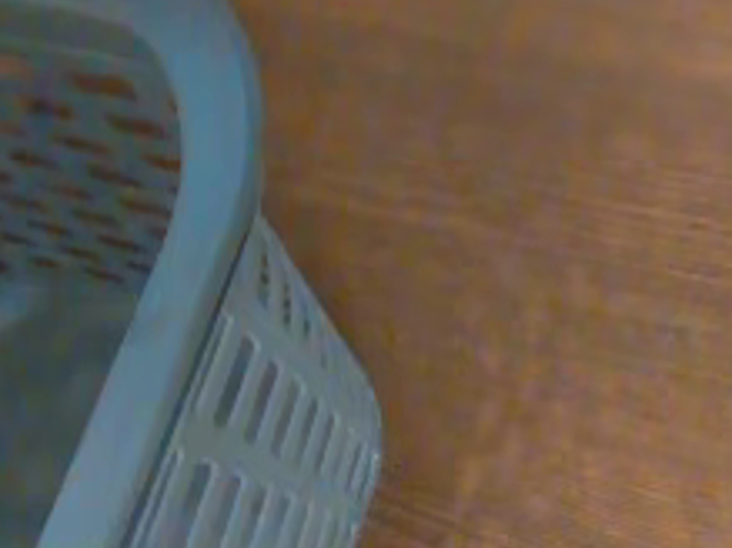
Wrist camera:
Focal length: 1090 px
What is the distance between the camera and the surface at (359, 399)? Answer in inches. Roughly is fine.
about 17in
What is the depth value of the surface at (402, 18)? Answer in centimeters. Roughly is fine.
about 60cm
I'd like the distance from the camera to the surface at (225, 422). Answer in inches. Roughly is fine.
about 12in
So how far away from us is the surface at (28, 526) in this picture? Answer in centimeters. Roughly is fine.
about 51cm
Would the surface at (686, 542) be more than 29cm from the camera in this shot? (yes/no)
yes
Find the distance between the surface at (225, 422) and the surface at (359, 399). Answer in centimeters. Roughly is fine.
about 13cm
